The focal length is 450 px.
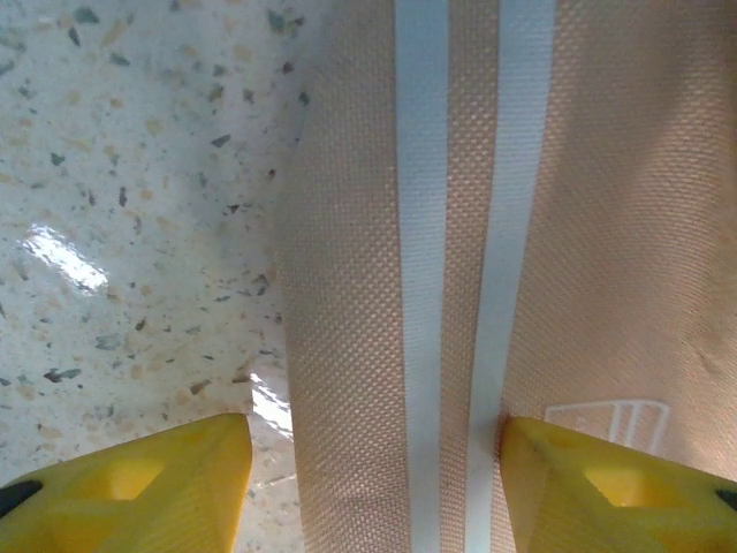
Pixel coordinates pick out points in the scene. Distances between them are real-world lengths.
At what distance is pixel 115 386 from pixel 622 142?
0.111 meters

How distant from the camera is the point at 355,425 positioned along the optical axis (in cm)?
9.1

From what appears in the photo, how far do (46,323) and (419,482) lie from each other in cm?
8.2

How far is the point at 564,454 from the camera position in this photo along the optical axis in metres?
0.073

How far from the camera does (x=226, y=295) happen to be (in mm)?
90

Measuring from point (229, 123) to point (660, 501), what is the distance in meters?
0.092

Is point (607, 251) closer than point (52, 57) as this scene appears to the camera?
No

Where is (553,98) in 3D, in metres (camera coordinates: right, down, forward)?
(0.032, -0.030, 0.076)

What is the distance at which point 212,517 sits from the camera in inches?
2.91

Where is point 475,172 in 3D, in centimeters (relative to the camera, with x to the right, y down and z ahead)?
(1.9, -1.8, 7.8)

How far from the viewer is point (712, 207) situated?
0.306 ft

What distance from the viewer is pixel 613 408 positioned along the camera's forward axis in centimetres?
10.6

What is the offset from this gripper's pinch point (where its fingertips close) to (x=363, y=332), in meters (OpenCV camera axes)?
(-0.002, -0.024, -0.009)

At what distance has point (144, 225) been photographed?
0.082 meters

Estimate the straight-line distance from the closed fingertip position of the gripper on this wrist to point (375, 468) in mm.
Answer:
7

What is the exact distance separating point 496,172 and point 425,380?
0.042 m

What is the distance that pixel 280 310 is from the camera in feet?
0.306

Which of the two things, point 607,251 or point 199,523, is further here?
point 607,251

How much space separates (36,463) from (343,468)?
0.212 ft

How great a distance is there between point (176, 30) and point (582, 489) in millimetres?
95

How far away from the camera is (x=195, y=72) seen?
76 mm

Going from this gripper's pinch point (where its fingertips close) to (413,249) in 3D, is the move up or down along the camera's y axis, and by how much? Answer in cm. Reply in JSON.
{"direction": "up", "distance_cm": 3.9}

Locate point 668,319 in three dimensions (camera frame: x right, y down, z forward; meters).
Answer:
(0.069, 0.010, 0.103)

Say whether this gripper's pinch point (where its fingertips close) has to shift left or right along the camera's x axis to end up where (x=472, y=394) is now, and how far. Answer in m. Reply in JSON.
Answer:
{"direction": "right", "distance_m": 0.021}
